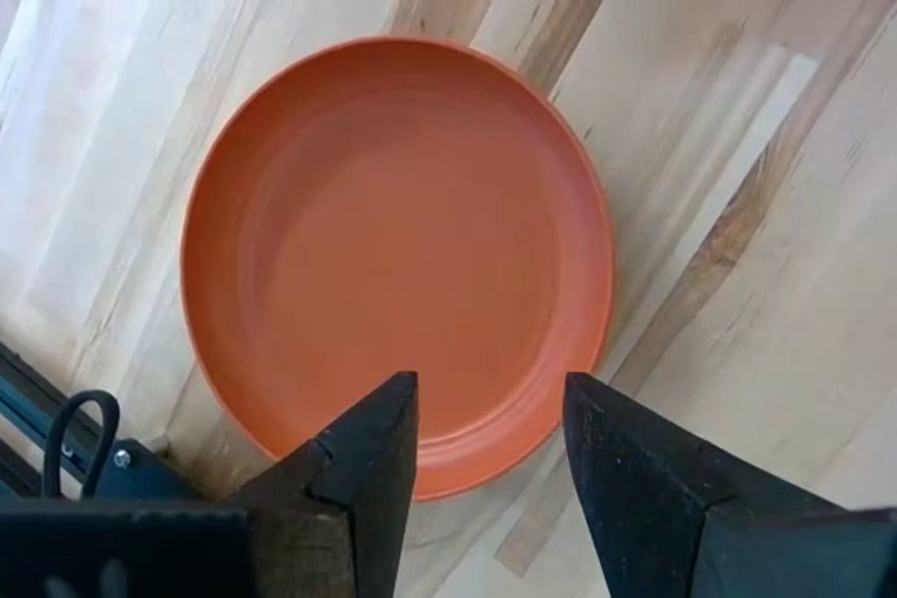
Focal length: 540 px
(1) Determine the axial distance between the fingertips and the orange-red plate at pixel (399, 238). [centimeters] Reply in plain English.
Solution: The forward offset of the orange-red plate at pixel (399, 238) from the gripper's fingertips along the approach axis is 15.3 cm.
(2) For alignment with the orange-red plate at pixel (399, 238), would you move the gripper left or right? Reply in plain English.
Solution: To reach the orange-red plate at pixel (399, 238), the hand has to go left.
